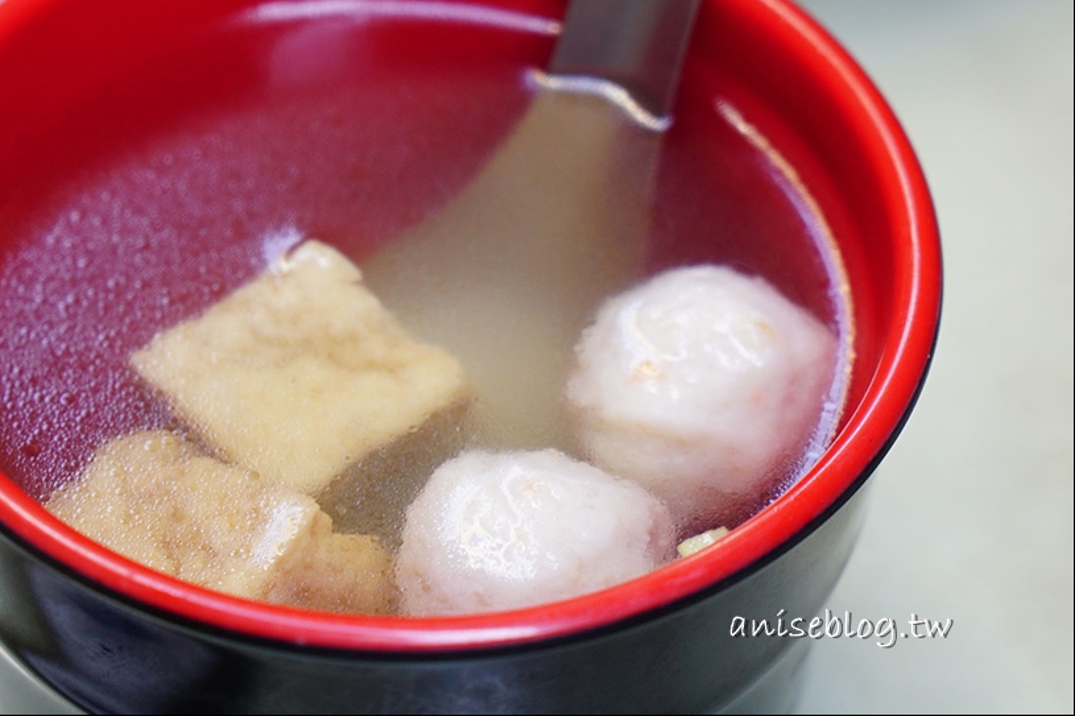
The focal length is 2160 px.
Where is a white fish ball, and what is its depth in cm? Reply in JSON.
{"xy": [524, 534], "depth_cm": 20.3}
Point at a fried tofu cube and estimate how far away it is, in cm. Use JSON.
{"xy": [220, 526], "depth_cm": 20.6}
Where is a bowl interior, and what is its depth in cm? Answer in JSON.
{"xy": [340, 153], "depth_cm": 24.9}
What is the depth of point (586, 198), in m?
0.24
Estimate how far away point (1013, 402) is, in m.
0.27
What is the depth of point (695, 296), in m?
0.22
